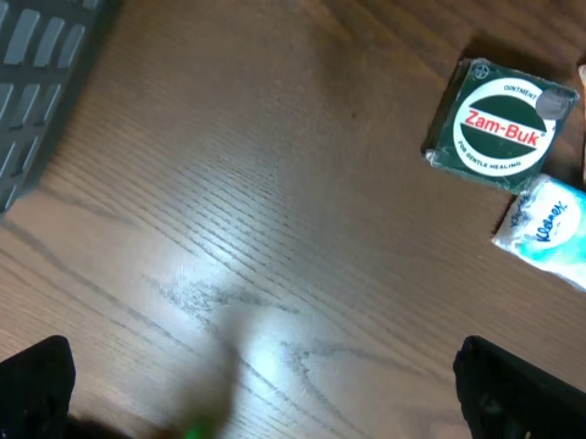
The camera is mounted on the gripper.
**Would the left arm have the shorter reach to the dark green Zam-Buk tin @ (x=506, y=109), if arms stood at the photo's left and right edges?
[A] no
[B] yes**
[A]

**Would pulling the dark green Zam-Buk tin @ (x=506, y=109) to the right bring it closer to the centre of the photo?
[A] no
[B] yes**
[A]

